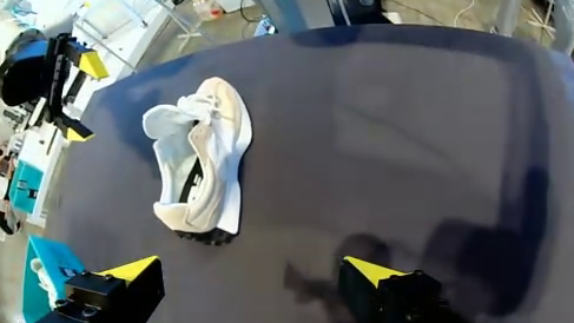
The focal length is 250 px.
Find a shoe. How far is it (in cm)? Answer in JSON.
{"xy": [200, 134], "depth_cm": 33.1}
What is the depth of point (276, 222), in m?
0.34
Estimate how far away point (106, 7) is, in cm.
271.0
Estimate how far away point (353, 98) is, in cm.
35.6
